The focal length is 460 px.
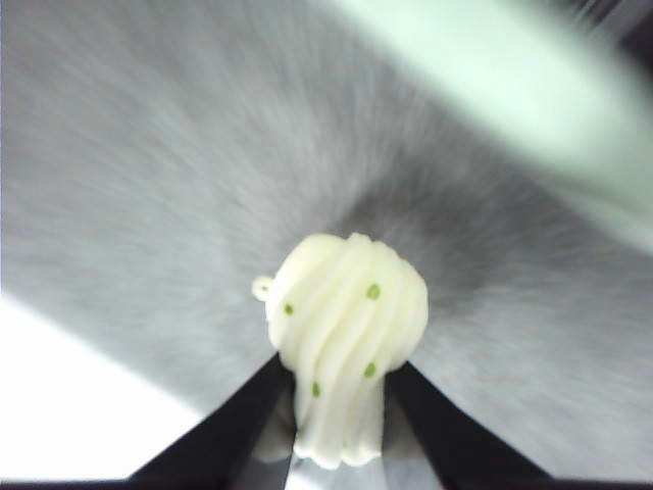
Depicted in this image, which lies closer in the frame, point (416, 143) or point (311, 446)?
point (311, 446)

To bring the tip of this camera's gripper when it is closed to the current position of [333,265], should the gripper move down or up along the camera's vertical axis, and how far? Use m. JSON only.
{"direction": "up", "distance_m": 0.025}

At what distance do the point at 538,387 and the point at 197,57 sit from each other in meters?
0.163

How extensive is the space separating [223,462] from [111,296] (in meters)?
0.123

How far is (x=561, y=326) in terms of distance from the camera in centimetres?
16.1

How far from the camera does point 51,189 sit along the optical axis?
162 mm

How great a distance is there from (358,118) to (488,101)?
4.0 cm

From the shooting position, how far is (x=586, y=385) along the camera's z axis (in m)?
0.167

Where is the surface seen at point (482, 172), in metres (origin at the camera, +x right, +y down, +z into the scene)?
(0.047, -0.023, 0.147)

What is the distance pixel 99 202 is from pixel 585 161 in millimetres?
162

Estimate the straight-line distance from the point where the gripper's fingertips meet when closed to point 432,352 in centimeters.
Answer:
5.8

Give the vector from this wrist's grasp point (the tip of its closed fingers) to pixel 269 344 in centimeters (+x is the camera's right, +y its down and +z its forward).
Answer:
(-2.5, 0.8, 5.0)

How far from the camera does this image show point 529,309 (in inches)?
6.30

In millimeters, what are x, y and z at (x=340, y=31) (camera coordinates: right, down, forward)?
(2, -64, 138)

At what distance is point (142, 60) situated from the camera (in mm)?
146

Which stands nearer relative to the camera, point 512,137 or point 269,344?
point 512,137

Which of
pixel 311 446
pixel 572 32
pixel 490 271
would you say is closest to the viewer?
pixel 311 446

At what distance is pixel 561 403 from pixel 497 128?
104mm

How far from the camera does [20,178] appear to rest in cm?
16.2

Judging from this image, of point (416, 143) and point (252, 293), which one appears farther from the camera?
point (252, 293)

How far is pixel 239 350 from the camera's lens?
6.88 inches

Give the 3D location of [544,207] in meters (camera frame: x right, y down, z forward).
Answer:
(0.068, -0.012, 0.149)

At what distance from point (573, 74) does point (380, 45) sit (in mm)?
58

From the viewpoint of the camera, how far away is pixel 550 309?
0.159 metres

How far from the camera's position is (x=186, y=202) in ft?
0.523

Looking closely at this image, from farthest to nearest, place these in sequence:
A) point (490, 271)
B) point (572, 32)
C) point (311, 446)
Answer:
point (490, 271) → point (572, 32) → point (311, 446)

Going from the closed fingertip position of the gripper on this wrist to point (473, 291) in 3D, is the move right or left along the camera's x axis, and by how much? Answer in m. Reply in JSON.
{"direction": "right", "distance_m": 0.047}
